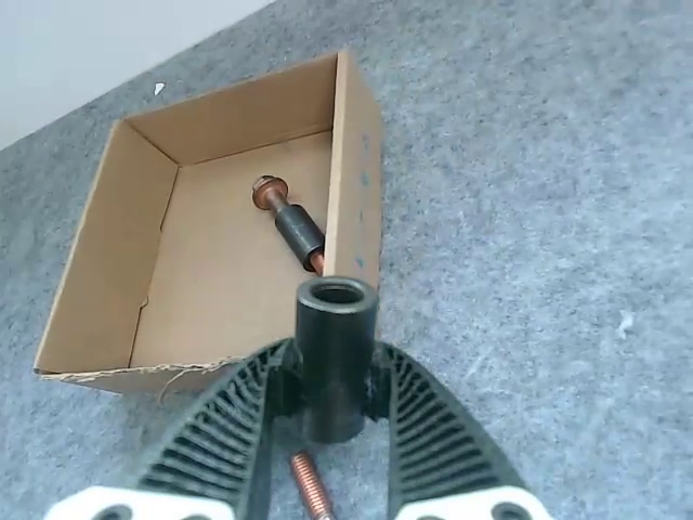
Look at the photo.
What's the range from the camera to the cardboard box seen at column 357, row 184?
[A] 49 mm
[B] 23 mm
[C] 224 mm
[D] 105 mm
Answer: [C] 224 mm
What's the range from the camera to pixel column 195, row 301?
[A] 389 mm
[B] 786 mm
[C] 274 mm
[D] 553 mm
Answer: [C] 274 mm
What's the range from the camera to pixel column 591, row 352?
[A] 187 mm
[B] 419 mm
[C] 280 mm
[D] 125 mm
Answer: [A] 187 mm
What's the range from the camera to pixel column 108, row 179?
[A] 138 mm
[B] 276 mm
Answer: [B] 276 mm
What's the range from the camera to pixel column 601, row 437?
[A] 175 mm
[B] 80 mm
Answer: [A] 175 mm
